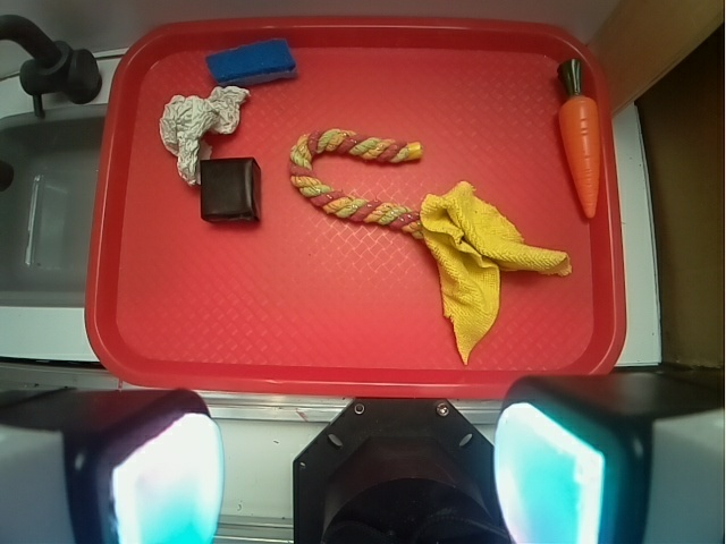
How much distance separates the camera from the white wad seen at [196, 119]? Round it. 30 centimeters or so.
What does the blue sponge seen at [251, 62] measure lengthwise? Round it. I'd put the blue sponge seen at [251, 62] at 8 centimeters.
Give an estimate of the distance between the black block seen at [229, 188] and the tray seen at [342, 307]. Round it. Around 13 centimeters, point to point.
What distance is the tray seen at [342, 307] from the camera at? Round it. That's 31 centimeters.
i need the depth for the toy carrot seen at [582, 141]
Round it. Maybe 30 centimeters.
